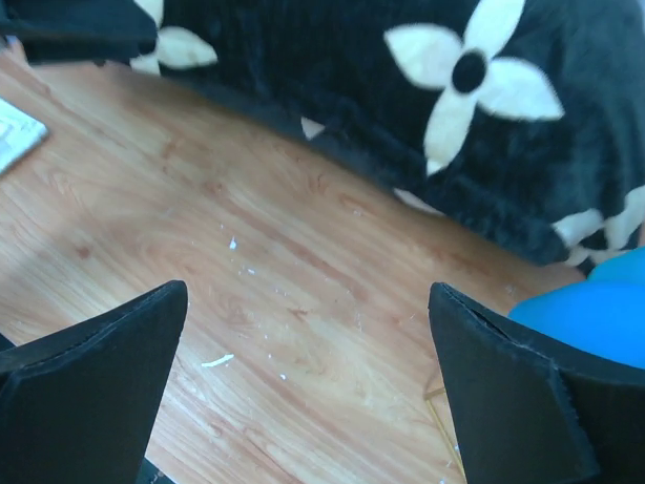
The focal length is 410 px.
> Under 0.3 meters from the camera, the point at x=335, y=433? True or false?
False.
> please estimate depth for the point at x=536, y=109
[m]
0.342 meters.
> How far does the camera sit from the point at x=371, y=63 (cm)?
37.8 centimeters.
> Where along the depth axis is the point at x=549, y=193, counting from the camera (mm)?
352 millimeters.
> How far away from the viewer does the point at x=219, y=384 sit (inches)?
16.9 inches.
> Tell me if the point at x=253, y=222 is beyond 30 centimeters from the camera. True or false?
True.
